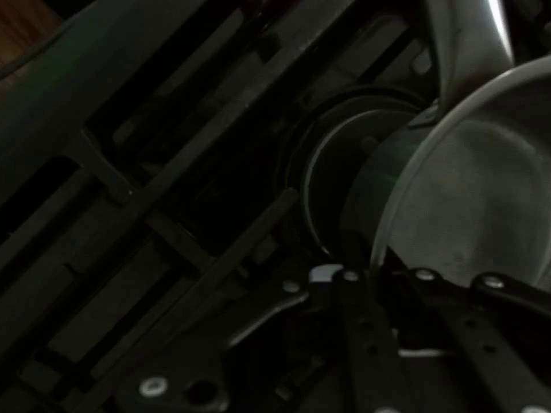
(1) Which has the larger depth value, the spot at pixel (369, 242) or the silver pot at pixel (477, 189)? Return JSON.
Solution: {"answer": "silver pot at pixel (477, 189)"}
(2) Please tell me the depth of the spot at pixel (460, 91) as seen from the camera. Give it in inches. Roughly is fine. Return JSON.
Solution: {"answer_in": 5}
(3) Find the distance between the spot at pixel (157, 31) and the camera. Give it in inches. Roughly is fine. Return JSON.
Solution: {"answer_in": 8}
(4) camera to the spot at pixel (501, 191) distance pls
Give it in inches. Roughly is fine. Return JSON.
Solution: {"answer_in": 8}
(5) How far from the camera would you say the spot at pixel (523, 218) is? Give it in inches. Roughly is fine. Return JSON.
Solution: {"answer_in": 8}
